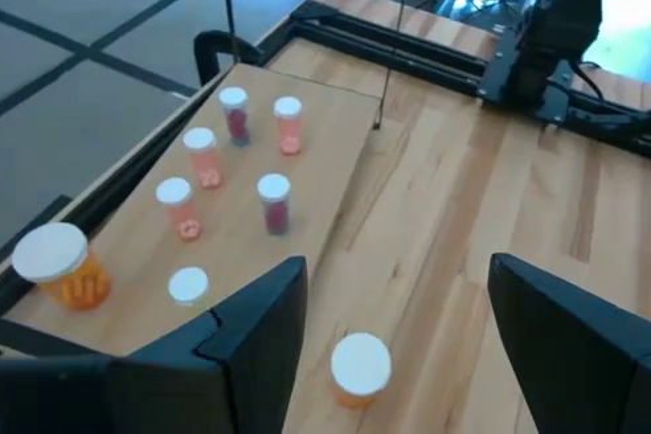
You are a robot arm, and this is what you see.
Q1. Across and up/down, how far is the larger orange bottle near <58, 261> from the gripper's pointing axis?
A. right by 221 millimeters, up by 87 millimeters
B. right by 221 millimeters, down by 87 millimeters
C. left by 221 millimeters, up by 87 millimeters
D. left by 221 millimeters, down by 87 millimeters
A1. D.

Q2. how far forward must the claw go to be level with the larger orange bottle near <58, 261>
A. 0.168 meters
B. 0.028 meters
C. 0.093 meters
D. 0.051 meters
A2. A.

